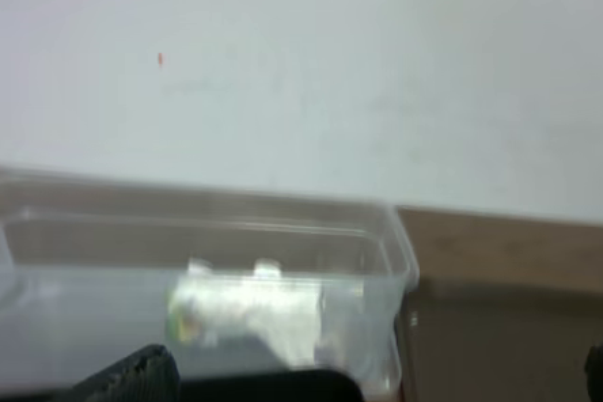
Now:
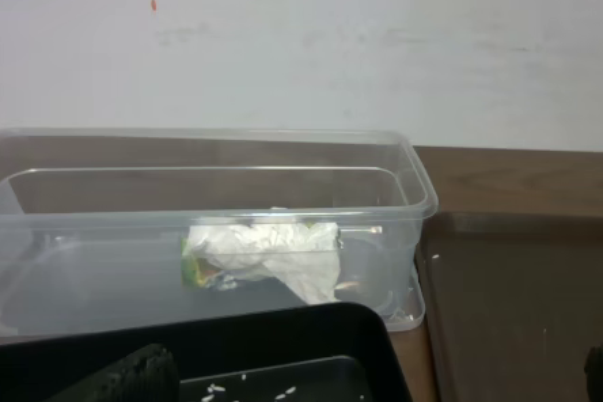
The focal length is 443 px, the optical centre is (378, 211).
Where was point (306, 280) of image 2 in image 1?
[287, 340]
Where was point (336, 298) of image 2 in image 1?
[315, 359]
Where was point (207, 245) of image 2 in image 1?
[193, 300]
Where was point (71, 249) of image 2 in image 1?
[53, 296]
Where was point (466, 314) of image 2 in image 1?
[441, 381]
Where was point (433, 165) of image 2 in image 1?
[416, 229]
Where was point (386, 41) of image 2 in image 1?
[378, 109]
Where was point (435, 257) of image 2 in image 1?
[414, 322]
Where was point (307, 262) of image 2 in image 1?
[290, 323]
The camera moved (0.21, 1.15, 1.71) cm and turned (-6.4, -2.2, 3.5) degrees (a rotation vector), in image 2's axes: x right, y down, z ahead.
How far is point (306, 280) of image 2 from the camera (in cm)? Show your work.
In image 1: (287, 340)
Lens distortion: small
Corrected for the turn = (287, 340) rotated by (6.4, 2.2, -3.5) degrees = (313, 292)
Disparity in y = 292 - 280 = 12 px
Pixels from centre = 292 - 211 = 81 px
Depth = (focal length · move down - pixels from centre · move ahead) / disparity = (443 · 1.15 - 81 · 1.71) / 12 = (509.45 - 138.51) / 12 = 370.94 / 12 = 30.9 cm
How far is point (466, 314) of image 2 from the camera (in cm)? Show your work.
In image 1: (441, 381)
Lens distortion: small
Corrected for the turn = (441, 381) rotated by (6.4, 2.2, -3.5) degrees = (464, 323)
Disparity in y = 323 - 314 = 9 px, too small to triangulate
Estimated depth ≈ 34.1 cm
